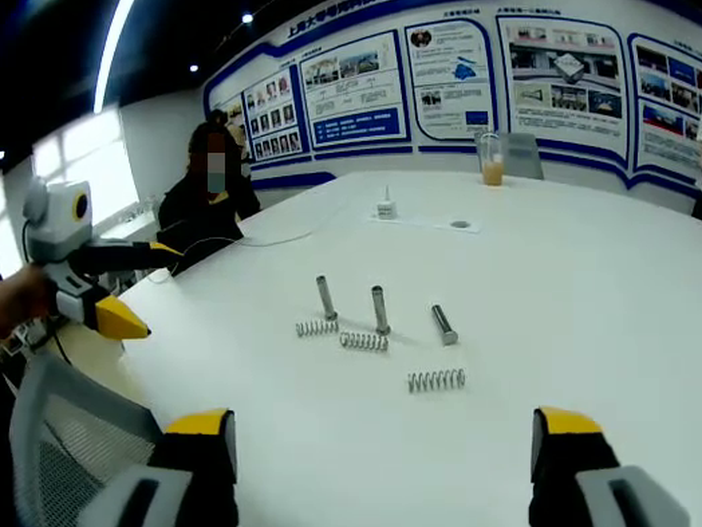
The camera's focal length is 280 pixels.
[request] how far away is the spring @ [434, 378] from the spot at [591, 232]
A) 507 mm
B) 242 mm
C) 350 mm
[reply] A
[request] Camera distance of the spot at [312, 144]?
A) 2909 mm
B) 1379 mm
[reply] A
[request] what depth is the spring @ [434, 378] at
A) 79 mm
B) 135 mm
C) 231 mm
[reply] C
[request] What is the depth value of the spot at [591, 232]?
A) 134 mm
B) 433 mm
C) 241 mm
D) 74 mm
[reply] B
[request] If I'm looking through this camera, how far away is the spot at [271, 74]?
A) 2740 mm
B) 1916 mm
[reply] A
